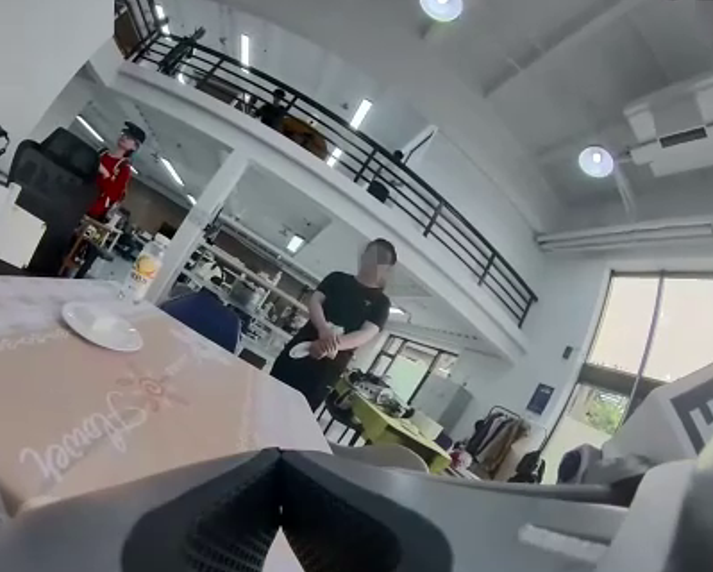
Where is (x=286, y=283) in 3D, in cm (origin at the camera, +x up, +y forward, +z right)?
(4.7, 356.6, -92.6)

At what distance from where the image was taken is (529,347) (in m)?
4.32

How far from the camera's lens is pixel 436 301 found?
13.378 ft

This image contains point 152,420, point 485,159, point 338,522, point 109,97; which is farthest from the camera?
point 485,159

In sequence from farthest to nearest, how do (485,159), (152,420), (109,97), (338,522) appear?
(485,159)
(109,97)
(152,420)
(338,522)

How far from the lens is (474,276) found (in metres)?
4.22

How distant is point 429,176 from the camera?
3.99 m

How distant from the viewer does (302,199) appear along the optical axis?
3339 mm

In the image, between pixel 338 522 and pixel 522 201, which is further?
pixel 522 201

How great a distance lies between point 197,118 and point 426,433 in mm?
3903

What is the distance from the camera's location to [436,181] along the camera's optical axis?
4024 millimetres

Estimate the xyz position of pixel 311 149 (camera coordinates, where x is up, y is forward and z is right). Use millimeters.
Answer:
(1822, 3426, -519)

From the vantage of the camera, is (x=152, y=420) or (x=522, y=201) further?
(x=522, y=201)

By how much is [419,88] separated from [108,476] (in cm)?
479.3

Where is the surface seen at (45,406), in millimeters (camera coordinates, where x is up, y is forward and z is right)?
(-99, 118, -258)

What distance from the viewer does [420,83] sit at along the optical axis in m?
3.64

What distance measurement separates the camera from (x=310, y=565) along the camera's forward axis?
0.07m

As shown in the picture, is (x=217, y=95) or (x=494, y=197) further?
(x=494, y=197)

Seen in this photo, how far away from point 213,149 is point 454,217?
346.2cm

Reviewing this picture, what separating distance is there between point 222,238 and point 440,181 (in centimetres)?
321.9

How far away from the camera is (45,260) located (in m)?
0.76

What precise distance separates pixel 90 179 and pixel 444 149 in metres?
4.36
